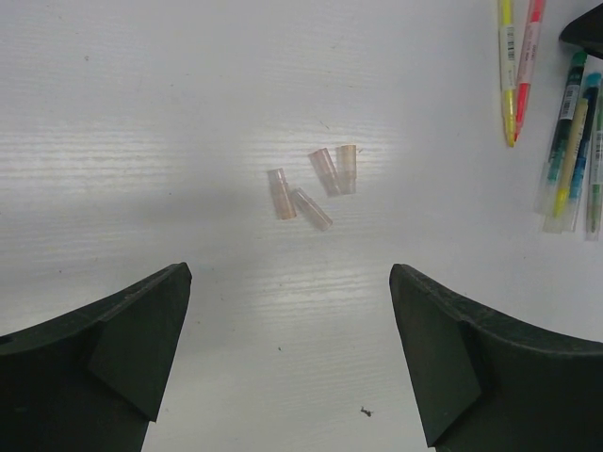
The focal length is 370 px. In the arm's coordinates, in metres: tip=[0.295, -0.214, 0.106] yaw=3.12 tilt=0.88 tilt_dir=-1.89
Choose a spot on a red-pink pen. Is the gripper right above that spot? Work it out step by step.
Red-pink pen: at (530, 51)
Where the gripper would land: (247, 248)
Offset right in the image ≈ 0.227 m
Offset up in the image ≈ 0.148 m
Image right, in the arm's axes = (cos(yaw), sin(yaw)) = (cos(3.12), sin(3.12)) = (-1.000, 0.022)
Image up, in the arm's axes = (-sin(yaw), cos(yaw)) = (-0.022, -1.000)
Move = offset right × image right + offset up × image up = 0.227 × (-1.000, 0.022) + 0.148 × (-0.022, -1.000) = (-0.230, -0.143) m
Target = tip + move = (0.295, -0.214) + (-0.230, -0.143) = (0.065, -0.357) m
Length of the move = √((-0.230)² + (-0.143)²) = 0.271 m
Lined up (within 0.02 m)? 0.271 ≥ 0.02, so no
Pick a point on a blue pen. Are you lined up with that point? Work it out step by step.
Blue pen: at (577, 181)
Where the gripper would land: (247, 248)
Offset right in the image ≈ 0.287 m
Offset up in the image ≈ 0.046 m
Image right, in the arm's axes = (cos(yaw), sin(yaw)) = (cos(3.12), sin(3.12)) = (-1.000, 0.022)
Image up, in the arm's axes = (-sin(yaw), cos(yaw)) = (-0.022, -1.000)
Move = offset right × image right + offset up × image up = 0.287 × (-1.000, 0.022) + 0.046 × (-0.022, -1.000) = (-0.288, -0.040) m
Target = tip + move = (0.295, -0.214) + (-0.288, -0.040) = (0.007, -0.254) m
Length of the move = √((-0.288)² + (-0.040)²) = 0.291 m
Lined up (within 0.02 m)? 0.291 ≥ 0.02, so no
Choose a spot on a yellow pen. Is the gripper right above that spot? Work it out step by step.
Yellow pen: at (510, 28)
Where the gripper would land: (247, 248)
Offset right in the image ≈ 0.204 m
Offset up in the image ≈ 0.161 m
Image right, in the arm's axes = (cos(yaw), sin(yaw)) = (cos(3.12), sin(3.12)) = (-1.000, 0.022)
Image up, in the arm's axes = (-sin(yaw), cos(yaw)) = (-0.022, -1.000)
Move = offset right × image right + offset up × image up = 0.204 × (-1.000, 0.022) + 0.161 × (-0.022, -1.000) = (-0.208, -0.157) m
Target = tip + move = (0.295, -0.214) + (-0.208, -0.157) = (0.087, -0.371) m
Length of the move = √((-0.208)² + (-0.157)²) = 0.261 m
Lined up (within 0.02 m)? 0.261 ≥ 0.02, so no
